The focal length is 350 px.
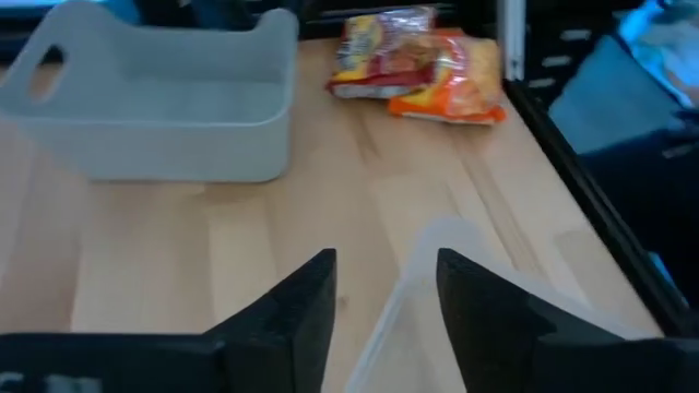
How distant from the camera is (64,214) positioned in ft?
0.915

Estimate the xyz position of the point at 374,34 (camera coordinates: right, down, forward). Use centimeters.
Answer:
(2.2, -16.9, 35.9)

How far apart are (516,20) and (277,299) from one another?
44.0 cm

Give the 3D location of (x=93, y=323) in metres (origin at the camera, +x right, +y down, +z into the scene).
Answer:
(-0.178, 0.085, 0.241)

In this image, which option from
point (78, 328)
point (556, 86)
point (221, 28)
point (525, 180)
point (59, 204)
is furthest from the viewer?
point (556, 86)

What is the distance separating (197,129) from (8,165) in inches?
7.61

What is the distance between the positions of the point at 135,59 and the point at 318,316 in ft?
1.193

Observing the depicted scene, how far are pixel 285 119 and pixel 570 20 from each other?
463 mm

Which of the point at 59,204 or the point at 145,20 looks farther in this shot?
the point at 145,20

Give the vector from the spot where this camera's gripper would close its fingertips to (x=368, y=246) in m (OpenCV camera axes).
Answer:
(0.003, 0.018, 0.178)

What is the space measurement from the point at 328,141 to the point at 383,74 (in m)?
0.085

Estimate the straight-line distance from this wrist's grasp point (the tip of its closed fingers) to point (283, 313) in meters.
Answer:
0.050

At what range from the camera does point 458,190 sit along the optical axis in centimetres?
32.4

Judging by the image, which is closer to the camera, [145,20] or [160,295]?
[160,295]

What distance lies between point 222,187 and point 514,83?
13.31 inches

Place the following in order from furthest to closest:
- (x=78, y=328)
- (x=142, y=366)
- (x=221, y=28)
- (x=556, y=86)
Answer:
1. (x=556, y=86)
2. (x=221, y=28)
3. (x=78, y=328)
4. (x=142, y=366)

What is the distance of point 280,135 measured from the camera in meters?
0.266

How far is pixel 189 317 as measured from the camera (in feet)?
0.816

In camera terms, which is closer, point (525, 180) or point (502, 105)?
point (525, 180)

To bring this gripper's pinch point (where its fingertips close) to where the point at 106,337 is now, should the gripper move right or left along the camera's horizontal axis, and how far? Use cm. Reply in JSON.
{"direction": "left", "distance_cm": 3.5}

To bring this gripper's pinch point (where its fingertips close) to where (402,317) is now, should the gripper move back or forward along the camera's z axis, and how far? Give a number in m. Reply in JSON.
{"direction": "forward", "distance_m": 0.152}

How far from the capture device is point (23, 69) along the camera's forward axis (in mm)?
250

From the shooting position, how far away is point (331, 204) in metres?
0.305

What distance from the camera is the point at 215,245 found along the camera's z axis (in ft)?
0.910

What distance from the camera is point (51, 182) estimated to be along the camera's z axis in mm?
292

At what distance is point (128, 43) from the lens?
0.321 metres

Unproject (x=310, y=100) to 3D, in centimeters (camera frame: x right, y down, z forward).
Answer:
(-4.3, -10.3, 36.6)
